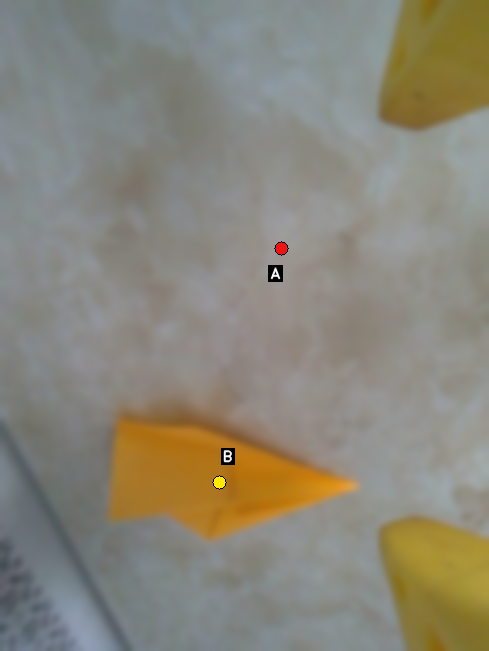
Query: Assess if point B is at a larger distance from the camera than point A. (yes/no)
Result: Yes.
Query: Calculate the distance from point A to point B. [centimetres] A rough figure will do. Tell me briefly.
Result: From point A to point B it is 19 centimetres.
